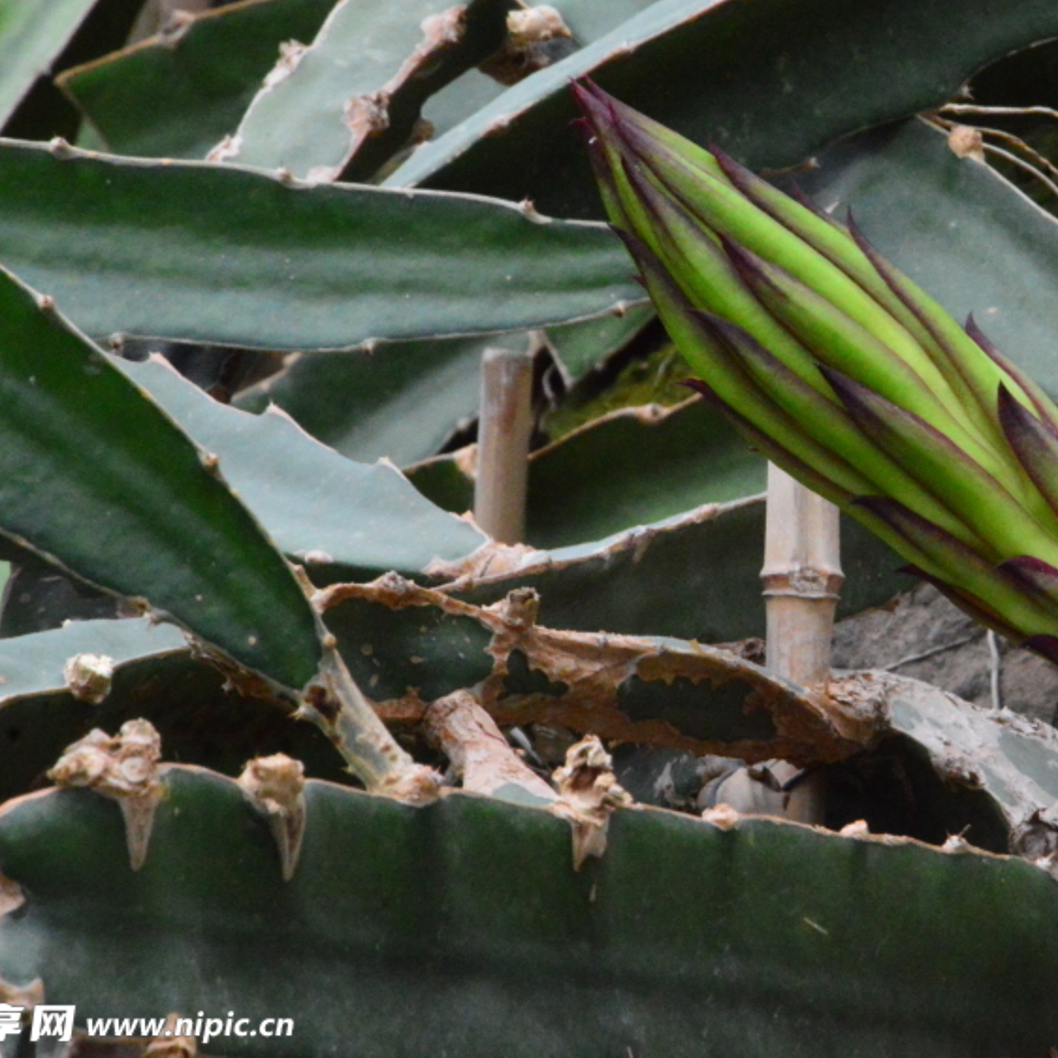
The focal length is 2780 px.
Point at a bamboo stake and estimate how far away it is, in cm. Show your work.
Position in the image: (799, 605)
Edges: (787, 475), (802, 821)
Size in pixels = sqrt((802 - 787)**2 + (821 - 475)**2) = 346 px
Physical size ~ 9.5 cm
Depth = focal length * physical size / size in pixels = 2780 * 9.5 / 346 = 76.3 cm
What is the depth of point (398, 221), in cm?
78.0
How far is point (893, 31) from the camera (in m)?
0.811
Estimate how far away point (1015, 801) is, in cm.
71.8
